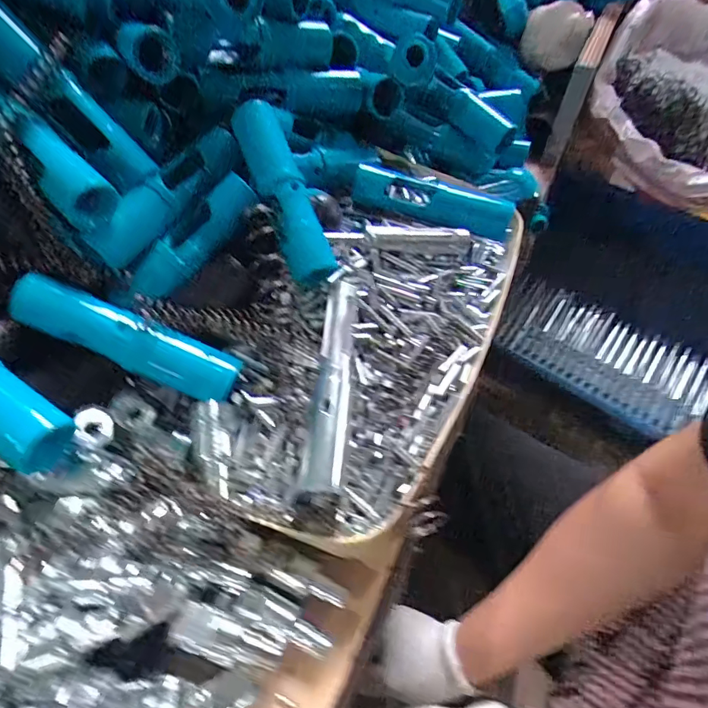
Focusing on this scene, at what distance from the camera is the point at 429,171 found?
17.13 inches

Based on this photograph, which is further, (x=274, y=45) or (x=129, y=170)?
(x=274, y=45)

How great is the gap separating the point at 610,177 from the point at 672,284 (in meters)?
0.199

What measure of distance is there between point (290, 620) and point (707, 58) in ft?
4.103

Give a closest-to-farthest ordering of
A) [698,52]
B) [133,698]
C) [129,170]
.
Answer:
[133,698], [129,170], [698,52]

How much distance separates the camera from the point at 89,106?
0.922ft

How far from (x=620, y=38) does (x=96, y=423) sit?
1152 millimetres

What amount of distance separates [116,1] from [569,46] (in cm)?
66.0

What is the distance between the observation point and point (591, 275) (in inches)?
28.63

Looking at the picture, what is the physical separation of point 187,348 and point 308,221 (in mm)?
108

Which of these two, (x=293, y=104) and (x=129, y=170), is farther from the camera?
(x=293, y=104)

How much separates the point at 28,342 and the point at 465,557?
410 mm

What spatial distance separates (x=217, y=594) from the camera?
249mm

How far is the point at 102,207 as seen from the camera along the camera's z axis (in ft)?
0.838

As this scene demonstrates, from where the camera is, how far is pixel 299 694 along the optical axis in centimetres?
23.8

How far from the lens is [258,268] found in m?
0.286

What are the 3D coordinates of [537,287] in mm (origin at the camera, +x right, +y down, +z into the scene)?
(291, -105, 726)

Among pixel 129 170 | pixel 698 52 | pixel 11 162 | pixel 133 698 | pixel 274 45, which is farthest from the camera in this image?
pixel 698 52

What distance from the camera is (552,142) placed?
652 millimetres

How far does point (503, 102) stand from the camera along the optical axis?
20.67 inches

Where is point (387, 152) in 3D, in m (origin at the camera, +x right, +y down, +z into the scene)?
(0.032, -0.189, 0.432)

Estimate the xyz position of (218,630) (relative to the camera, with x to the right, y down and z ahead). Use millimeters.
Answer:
(-67, 136, 227)
